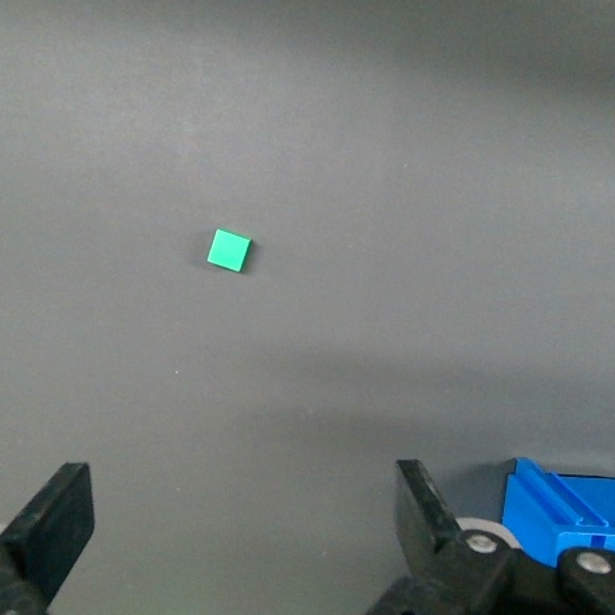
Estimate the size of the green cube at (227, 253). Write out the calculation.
Real span ≈ 3.6 cm
Edges: (223, 267), (234, 234)
Apparent span = √((234 - 223)² + (267 - 234)²) = 35 px
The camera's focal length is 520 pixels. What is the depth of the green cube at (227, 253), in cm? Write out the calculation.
Distance from the camera = focal length × real span / apparent span = 520 × 3.6 / 35 = 53.5 cm
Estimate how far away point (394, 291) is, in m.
0.573
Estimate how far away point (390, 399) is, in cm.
59.1
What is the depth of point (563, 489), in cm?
53.6
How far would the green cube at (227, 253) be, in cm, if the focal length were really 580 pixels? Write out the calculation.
Distance from the camera = focal length × real span / apparent span = 580 × 3.6 / 35 = 59.7 cm
